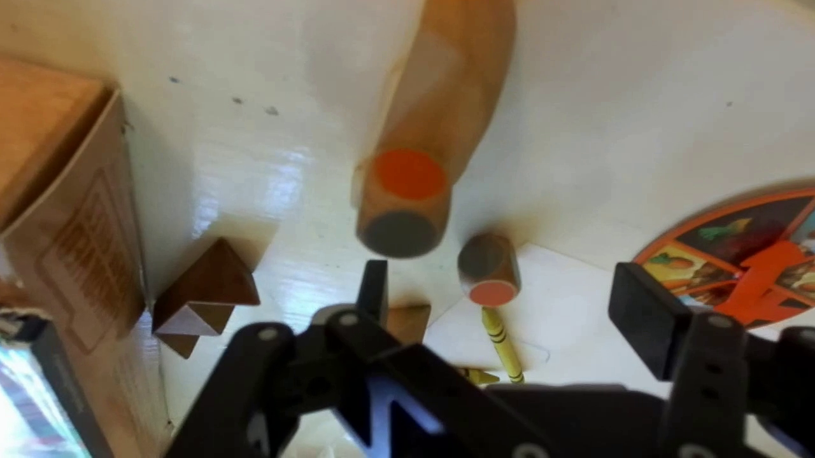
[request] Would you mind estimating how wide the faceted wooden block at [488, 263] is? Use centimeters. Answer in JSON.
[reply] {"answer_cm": 2.1}
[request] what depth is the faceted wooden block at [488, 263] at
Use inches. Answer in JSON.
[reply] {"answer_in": 6.4}
